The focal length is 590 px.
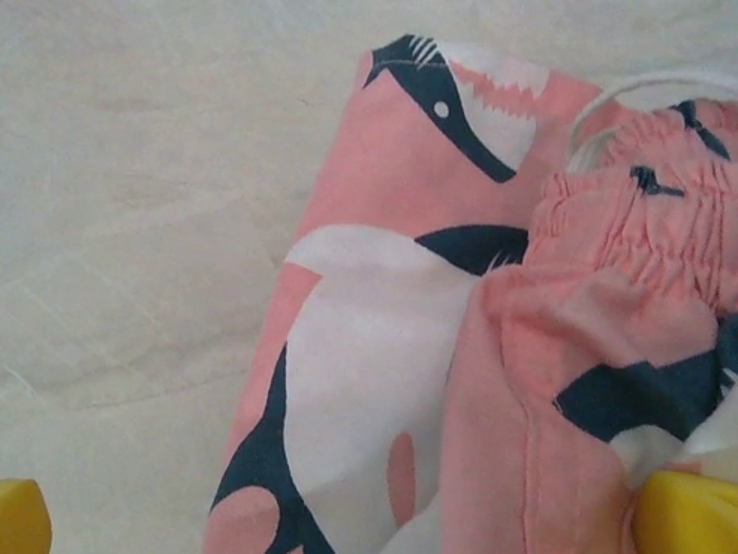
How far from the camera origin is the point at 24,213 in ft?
0.78

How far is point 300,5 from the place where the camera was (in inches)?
12.72

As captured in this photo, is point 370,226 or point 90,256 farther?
point 90,256

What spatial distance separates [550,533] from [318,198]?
97mm

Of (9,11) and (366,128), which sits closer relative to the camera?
(366,128)

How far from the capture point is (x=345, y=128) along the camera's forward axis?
0.16m

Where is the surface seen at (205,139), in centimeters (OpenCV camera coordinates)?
(-7.2, -6.1, 25.7)

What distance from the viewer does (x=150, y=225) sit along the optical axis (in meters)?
0.23

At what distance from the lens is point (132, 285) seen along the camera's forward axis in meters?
0.21

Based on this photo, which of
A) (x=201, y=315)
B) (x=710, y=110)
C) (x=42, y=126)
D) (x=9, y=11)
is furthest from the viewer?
(x=9, y=11)

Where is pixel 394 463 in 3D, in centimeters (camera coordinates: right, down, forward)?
(0.5, 3.5, 10.9)

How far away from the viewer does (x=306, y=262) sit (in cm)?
13.8

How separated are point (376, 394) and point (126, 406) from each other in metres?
0.10

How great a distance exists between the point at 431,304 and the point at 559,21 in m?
0.22

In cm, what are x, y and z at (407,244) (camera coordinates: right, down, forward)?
(0.9, -0.7, 13.7)

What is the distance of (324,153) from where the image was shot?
24.4cm

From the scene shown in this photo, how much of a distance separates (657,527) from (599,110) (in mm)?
98

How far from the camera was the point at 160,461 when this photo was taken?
0.17m

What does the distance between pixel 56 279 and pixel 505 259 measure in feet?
0.55

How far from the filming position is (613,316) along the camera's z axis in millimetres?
97

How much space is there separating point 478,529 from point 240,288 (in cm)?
14.1

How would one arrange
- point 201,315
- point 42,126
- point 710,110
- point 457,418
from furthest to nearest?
1. point 42,126
2. point 201,315
3. point 710,110
4. point 457,418

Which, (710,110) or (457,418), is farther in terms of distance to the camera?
(710,110)
